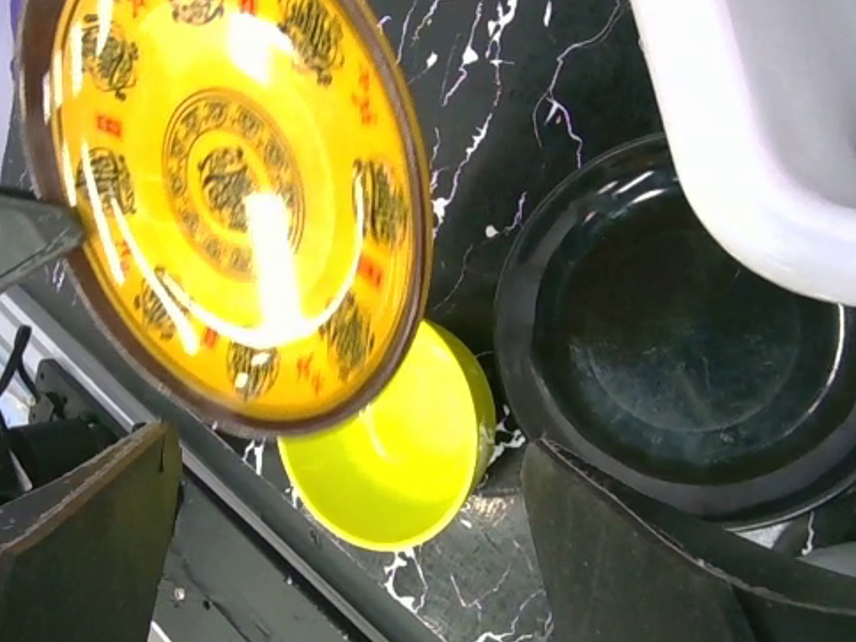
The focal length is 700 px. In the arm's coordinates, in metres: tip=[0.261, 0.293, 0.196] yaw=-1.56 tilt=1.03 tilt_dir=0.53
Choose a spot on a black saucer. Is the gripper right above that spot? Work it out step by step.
Black saucer: pixel (731, 397)
Spot straight below the gripper: (625, 395)
Error right in the picture ≈ 0.040 m
Error up in the picture ≈ 0.001 m
Picture right, in the arm's axes = (cos(yaw), sin(yaw)) = (cos(-1.56), sin(-1.56)) = (0.011, -1.000)
Picture up, in the arm's axes = (-sin(yaw), cos(yaw)) = (1.000, 0.011)
Move = error right × picture right + error up × picture up = 0.040 × (0.011, -1.000) + 0.001 × (1.000, 0.011) = (0.001, -0.040) m
Target = tip + move = (0.261, 0.293) + (0.001, -0.040) = (0.262, 0.253) m
Length of the move = √(0.001² + (-0.040)²) = 0.040 m
Lined up (within 0.02 m)? 0.040 ≥ 0.02, so no
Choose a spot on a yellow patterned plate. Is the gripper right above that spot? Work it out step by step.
Yellow patterned plate: pixel (216, 107)
Spot straight below the gripper: (625, 395)
Error right in the picture ≈ -0.053 m
Error up in the picture ≈ 0.088 m
Picture right, in the arm's axes = (cos(yaw), sin(yaw)) = (cos(-1.56), sin(-1.56)) = (0.011, -1.000)
Picture up, in the arm's axes = (-sin(yaw), cos(yaw)) = (1.000, 0.011)
Move = error right × picture right + error up × picture up = -0.053 × (0.011, -1.000) + 0.088 × (1.000, 0.011) = (0.087, 0.054) m
Target = tip + move = (0.261, 0.293) + (0.087, 0.054) = (0.348, 0.347) m
Length of the move = √(0.087² + 0.054²) = 0.102 m
Lined up (within 0.02 m)? 0.102 ≥ 0.02, so no
